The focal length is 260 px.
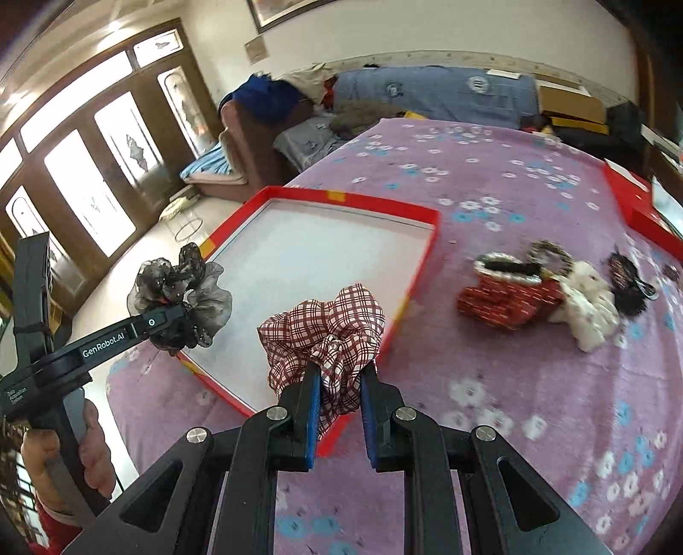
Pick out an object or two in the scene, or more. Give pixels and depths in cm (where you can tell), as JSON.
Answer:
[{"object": "cream scrunchie", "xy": [589, 303]}, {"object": "dark hair clip", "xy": [628, 282]}, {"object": "table", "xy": [491, 179], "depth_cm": 33.2}, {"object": "red plaid scrunchie", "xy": [325, 329]}]

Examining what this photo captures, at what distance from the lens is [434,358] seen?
0.19 m

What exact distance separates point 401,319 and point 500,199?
0.24 meters

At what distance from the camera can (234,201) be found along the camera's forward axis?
7.382ft

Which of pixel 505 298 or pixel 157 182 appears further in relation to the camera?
pixel 157 182

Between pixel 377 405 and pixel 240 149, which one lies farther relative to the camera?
pixel 240 149

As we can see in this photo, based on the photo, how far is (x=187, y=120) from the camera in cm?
247.3

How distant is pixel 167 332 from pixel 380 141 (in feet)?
1.75

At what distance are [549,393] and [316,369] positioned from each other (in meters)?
0.19

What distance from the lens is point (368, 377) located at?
10.0cm

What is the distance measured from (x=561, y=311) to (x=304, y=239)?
11.22 inches

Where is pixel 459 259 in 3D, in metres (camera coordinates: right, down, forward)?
(0.127, -0.037, 0.250)

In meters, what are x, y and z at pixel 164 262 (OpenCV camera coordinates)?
(-0.146, -0.027, 0.186)

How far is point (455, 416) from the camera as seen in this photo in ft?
0.53

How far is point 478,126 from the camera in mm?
467

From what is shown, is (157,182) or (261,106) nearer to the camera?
(261,106)

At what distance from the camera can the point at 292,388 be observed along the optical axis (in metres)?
0.09

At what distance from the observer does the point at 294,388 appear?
9.3cm
